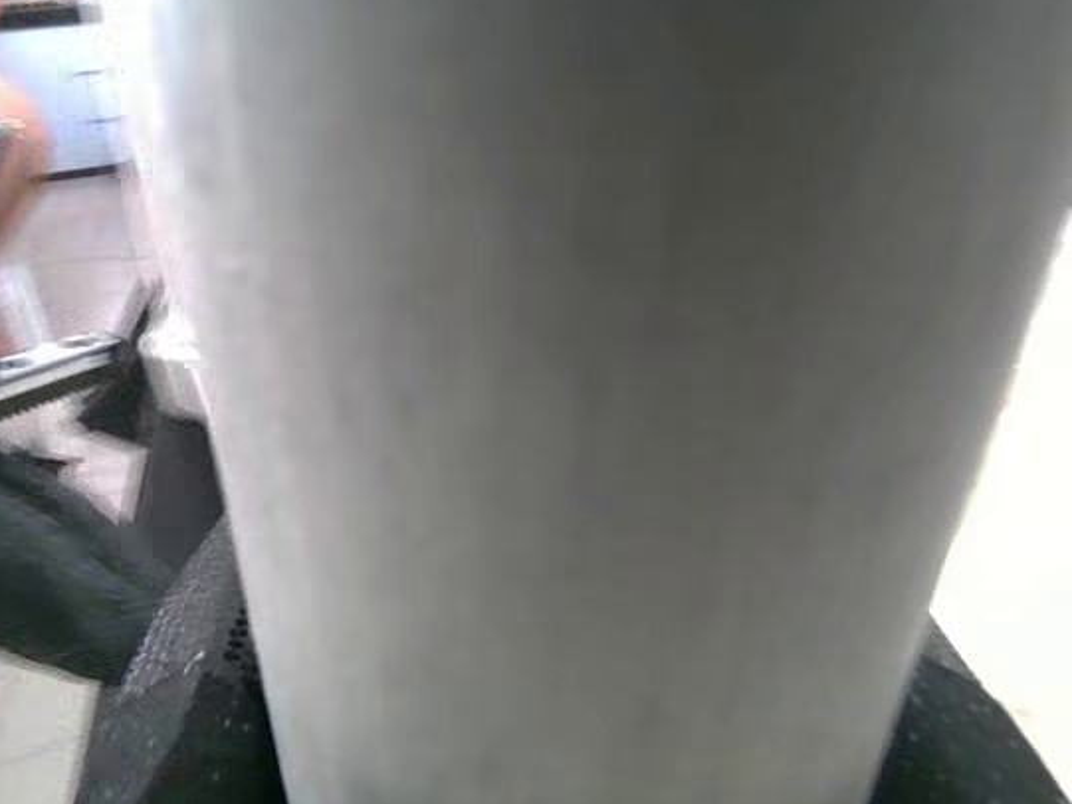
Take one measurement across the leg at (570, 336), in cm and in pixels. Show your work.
Actual span ≈ 5.3 cm
Endpoints: (197, 336), (1023, 336)
Apparent span = 1023 - 197 = 826 px
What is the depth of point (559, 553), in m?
0.049
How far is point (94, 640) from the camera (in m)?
0.131
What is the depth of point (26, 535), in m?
0.138
